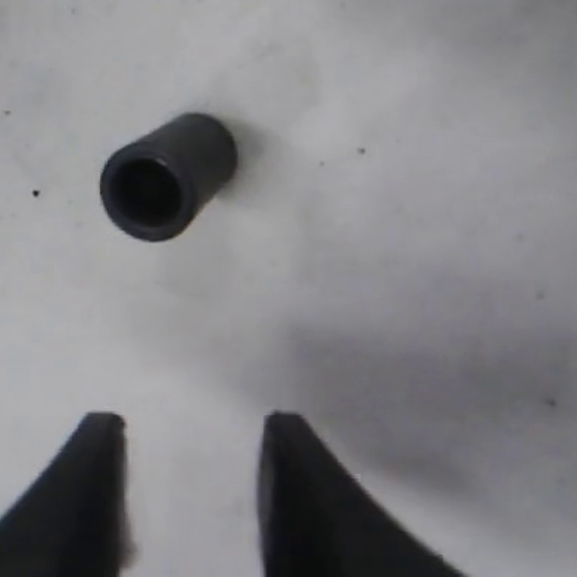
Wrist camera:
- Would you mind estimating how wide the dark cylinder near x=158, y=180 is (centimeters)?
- 1.6 cm
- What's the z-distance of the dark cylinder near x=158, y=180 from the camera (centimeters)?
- 13.3 cm
